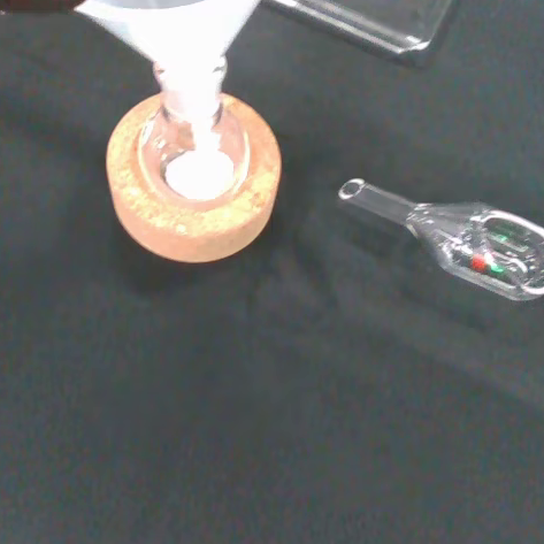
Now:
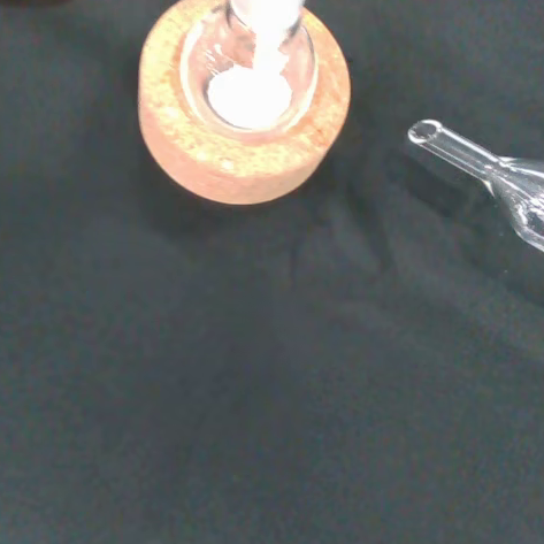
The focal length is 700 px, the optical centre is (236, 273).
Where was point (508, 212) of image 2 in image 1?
[432, 249]
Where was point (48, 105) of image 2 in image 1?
[38, 198]
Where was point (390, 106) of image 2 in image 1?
[324, 172]
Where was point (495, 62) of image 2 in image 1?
[412, 129]
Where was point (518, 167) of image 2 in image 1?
[433, 210]
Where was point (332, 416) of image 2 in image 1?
[292, 434]
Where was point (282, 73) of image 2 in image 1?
[220, 151]
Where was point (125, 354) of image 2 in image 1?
[109, 394]
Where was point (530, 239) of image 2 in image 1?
[456, 272]
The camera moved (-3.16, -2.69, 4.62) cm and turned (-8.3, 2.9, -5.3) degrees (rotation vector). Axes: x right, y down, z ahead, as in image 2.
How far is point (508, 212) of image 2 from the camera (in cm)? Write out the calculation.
Same point in image 1: (432, 249)
Lens distortion: small
Corrected for the turn = (432, 249) rotated by (8.3, -2.9, 5.3) degrees = (403, 164)
Disparity in x = 403 - 508 = -105 px
Pixels from centre = 403 - 236 = 167 px
Depth = (focal length · move right - pixels from centre · move ahead) / disparity = (700 · (-3.16) - 167 · 4.62) / (-105) = (-2212 - 771.54) / (-105) = -2983.54 / (-105) = 28.4 cm
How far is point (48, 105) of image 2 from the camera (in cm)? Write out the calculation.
Same point in image 1: (38, 198)
Lens distortion: small
Corrected for the turn = (38, 198) rotated by (8.3, -2.9, 5.3) degrees = (6, 70)
Disparity in x = 6 - 48 = -42 px
Pixels from centre = 6 - 236 = -230 px
Depth = (focal length · move right - pixels from centre · move ahead) / disparity = (700 · (-3.16) - (-230) · 4.62) / (-42) = (-2212 - (-1062.6)) / (-42) = -1149.4 / (-42) = 27.4 cm
